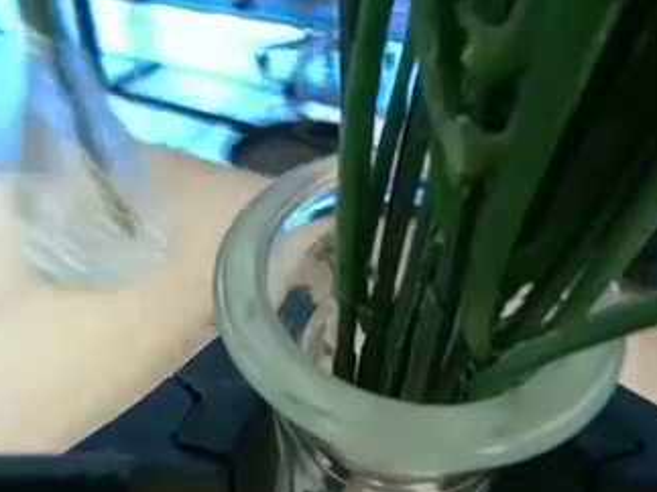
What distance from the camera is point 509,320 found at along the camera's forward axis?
0.240 ft

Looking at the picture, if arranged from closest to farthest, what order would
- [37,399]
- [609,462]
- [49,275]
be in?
[609,462] < [37,399] < [49,275]

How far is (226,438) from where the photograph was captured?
0.062m

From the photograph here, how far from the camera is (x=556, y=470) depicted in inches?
2.66

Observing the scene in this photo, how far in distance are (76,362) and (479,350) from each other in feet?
0.801

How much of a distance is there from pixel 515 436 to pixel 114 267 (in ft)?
0.968

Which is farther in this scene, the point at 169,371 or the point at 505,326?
the point at 169,371

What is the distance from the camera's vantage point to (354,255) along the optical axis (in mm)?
82

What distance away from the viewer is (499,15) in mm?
58

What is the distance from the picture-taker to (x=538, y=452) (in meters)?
0.066

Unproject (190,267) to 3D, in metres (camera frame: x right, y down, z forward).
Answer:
(-0.071, 0.011, 0.336)

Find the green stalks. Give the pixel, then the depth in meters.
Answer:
(444, 141), 0.065 meters

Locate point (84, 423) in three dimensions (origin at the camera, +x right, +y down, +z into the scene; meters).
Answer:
(-0.095, 0.069, 0.254)

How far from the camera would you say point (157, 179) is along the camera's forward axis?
0.407m

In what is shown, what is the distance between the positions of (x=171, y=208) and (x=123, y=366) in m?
0.127

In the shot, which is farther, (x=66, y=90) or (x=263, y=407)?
(x=66, y=90)

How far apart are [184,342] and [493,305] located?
24.1 centimetres

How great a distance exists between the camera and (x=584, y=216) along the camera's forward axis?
0.065 meters
